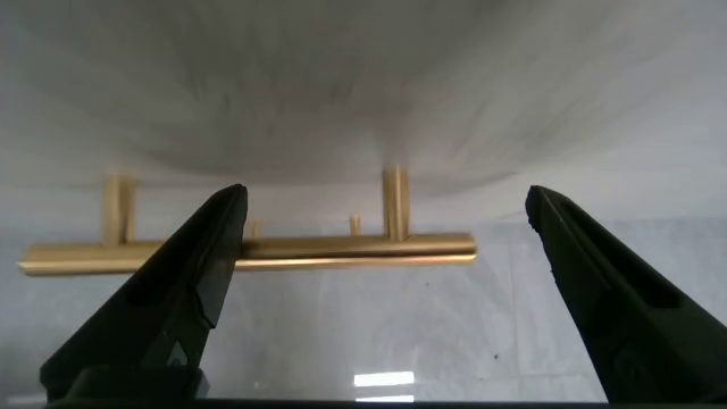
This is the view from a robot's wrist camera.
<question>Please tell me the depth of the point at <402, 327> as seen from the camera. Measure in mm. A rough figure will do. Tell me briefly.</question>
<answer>545 millimeters.</answer>
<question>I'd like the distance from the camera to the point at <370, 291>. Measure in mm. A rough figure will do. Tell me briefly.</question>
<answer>I'd estimate 548 millimeters.</answer>
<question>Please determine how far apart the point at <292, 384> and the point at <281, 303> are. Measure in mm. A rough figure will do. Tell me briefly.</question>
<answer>~112 millimeters</answer>
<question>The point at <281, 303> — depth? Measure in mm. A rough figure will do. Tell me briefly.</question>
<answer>It's roughly 533 millimeters from the lens.</answer>
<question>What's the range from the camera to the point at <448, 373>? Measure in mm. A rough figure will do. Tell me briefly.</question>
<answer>542 millimeters or so.</answer>
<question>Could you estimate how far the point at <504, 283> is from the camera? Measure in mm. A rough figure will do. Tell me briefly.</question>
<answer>I'd say 572 millimeters.</answer>
